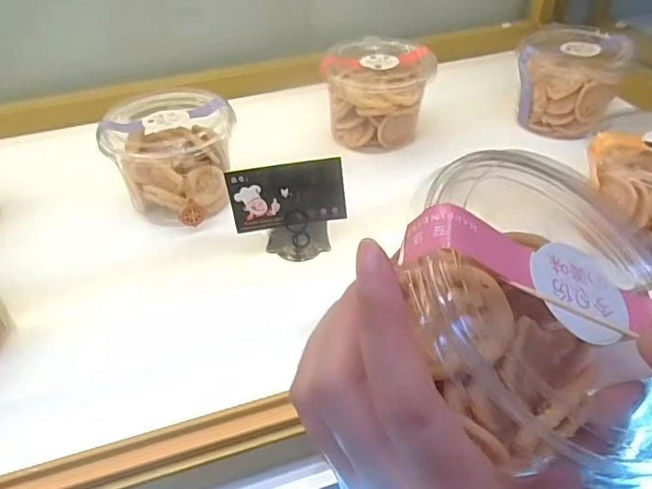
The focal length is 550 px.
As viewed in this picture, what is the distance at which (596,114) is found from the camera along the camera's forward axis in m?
0.602

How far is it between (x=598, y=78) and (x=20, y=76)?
0.838m

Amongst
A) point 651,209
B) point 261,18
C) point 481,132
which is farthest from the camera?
point 261,18

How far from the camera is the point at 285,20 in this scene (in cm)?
102.6

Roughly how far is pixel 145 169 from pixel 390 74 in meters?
0.275

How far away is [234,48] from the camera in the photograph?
102.5cm

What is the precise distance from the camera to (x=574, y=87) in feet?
1.907

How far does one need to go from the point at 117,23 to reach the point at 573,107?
736 millimetres

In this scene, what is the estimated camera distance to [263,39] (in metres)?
1.033

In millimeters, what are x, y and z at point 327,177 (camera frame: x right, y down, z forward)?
(1, -50, 419)

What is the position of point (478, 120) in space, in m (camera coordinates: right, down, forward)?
(0.176, -0.143, 0.649)

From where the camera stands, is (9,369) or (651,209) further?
(9,369)

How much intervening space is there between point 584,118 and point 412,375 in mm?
530

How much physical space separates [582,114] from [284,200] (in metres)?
0.359

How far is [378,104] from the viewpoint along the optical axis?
0.557m

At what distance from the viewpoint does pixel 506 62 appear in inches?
24.47

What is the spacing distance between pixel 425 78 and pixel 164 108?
269 mm

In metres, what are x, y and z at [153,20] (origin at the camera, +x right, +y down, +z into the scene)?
(-0.301, -0.391, 0.956)

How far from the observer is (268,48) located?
1.040 metres

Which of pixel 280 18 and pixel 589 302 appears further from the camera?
pixel 280 18

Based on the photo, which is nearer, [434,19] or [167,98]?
[167,98]

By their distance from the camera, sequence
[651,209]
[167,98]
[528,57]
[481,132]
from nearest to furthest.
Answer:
1. [651,209]
2. [167,98]
3. [528,57]
4. [481,132]

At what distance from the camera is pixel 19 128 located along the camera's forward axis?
612mm
